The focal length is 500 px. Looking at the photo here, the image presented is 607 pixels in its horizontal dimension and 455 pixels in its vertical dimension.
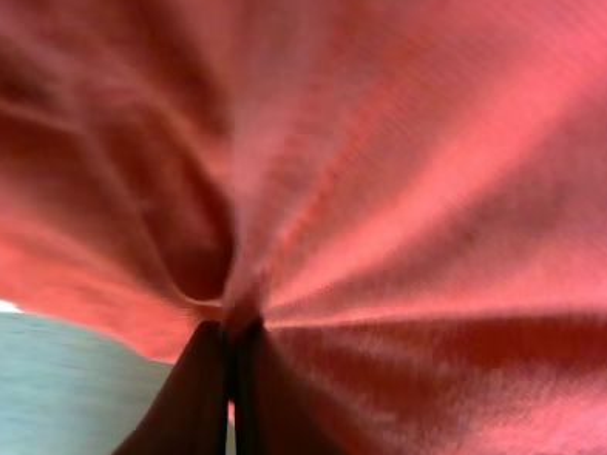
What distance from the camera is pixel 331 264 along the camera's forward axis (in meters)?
0.113

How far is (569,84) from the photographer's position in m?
0.091

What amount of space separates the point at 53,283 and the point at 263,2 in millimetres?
89

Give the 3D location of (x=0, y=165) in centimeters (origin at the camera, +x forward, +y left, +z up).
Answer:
(10.4, 6.8, 1.4)

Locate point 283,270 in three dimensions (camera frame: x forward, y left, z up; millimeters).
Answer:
(114, 5, -10)

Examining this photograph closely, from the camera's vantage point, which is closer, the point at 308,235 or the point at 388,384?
the point at 308,235

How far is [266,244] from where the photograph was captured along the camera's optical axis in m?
0.111

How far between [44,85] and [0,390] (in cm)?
12.2

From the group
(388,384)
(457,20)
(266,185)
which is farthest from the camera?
(388,384)

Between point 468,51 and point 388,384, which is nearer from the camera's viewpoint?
point 468,51

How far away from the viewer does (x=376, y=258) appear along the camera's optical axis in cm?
11.2

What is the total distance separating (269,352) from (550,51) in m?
0.067

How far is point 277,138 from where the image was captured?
98 mm

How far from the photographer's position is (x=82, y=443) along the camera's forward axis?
0.596 feet

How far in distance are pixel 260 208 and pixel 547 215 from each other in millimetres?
57

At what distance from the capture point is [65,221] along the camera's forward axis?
4.34 inches

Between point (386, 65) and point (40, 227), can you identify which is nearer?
point (386, 65)

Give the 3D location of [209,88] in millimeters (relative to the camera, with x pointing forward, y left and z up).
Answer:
(94, 18, 27)

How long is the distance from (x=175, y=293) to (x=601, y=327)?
0.096 meters

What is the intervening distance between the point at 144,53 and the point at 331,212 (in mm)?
49

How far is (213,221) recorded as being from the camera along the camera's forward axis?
0.362ft

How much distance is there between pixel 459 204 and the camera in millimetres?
105

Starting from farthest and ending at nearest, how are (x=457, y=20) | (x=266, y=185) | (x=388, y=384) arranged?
(x=388, y=384), (x=266, y=185), (x=457, y=20)
